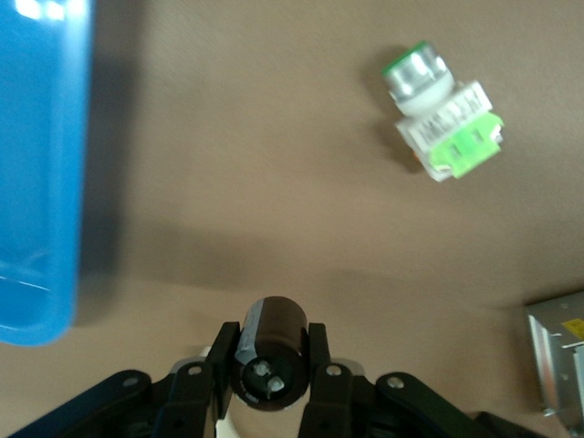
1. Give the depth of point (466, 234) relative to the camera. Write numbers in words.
twenty-one centimetres
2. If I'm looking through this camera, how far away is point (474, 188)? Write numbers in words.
twenty centimetres
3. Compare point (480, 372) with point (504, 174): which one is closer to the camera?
point (504, 174)
